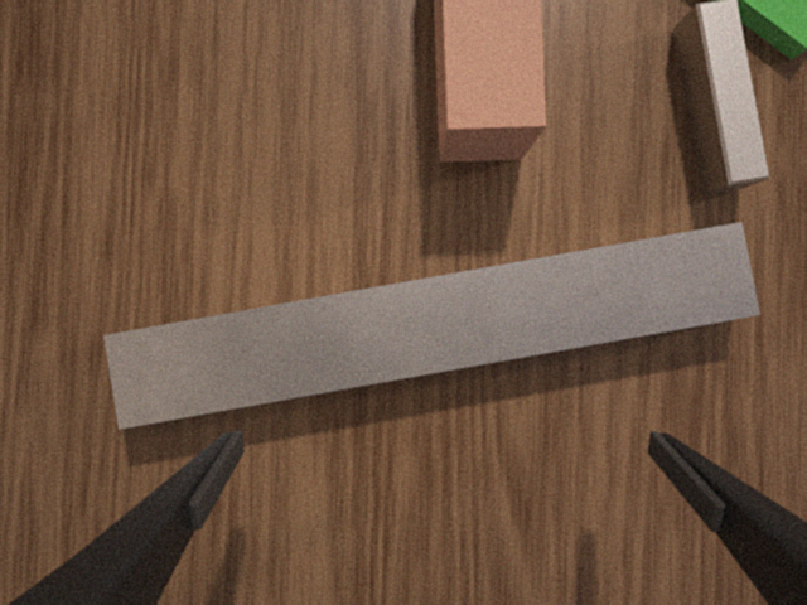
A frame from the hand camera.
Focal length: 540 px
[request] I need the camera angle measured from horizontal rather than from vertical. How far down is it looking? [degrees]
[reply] 88°
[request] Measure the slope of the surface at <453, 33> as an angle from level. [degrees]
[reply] 0°
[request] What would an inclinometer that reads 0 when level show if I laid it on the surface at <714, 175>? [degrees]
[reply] 90°
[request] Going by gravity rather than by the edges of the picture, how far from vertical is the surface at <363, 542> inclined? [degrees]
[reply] 90°
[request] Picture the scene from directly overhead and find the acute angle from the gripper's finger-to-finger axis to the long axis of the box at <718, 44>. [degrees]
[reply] 81°
